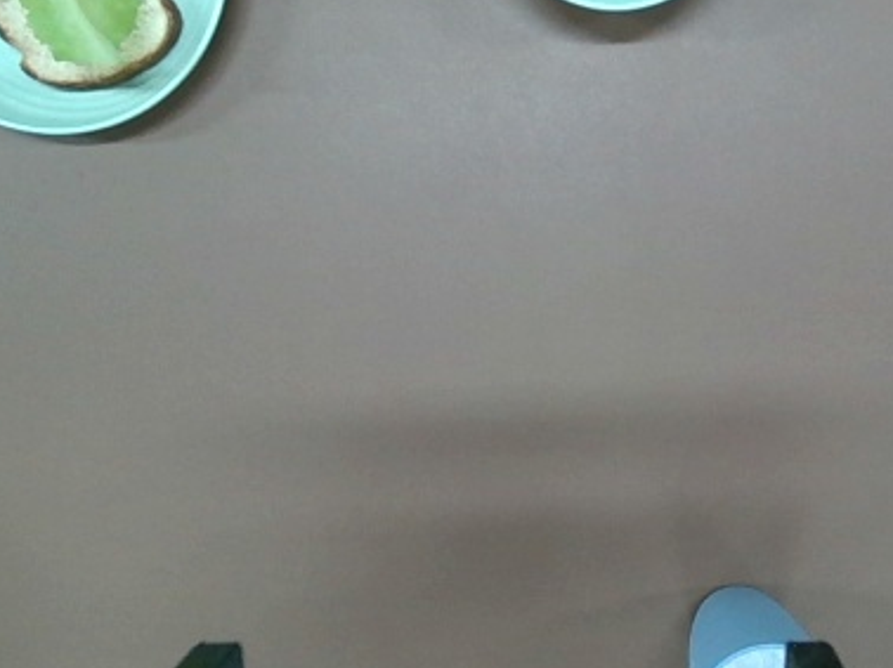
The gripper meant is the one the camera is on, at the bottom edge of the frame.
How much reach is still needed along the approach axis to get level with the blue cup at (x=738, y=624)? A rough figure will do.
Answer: approx. 34 cm
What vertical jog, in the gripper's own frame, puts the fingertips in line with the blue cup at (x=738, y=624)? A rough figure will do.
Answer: down by 14 cm
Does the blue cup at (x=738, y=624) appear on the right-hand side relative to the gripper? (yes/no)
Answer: yes
